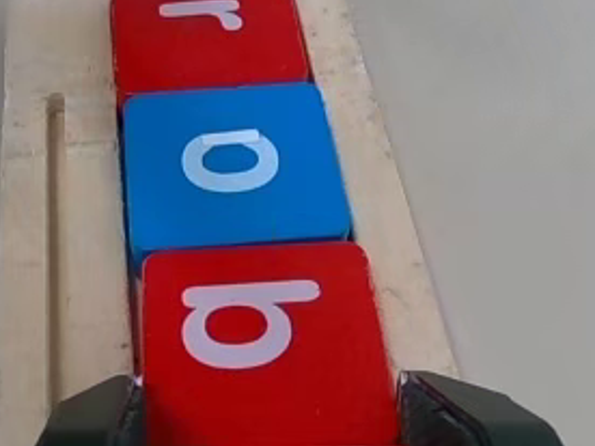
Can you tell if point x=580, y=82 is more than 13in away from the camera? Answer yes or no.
no
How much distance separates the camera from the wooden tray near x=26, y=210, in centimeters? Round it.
approximately 12cm
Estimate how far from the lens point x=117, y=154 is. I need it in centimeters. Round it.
approximately 13cm
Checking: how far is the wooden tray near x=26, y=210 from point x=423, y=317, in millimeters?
approximately 59mm
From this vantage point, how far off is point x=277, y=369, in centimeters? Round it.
approximately 10cm
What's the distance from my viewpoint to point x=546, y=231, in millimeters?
approximately 131mm
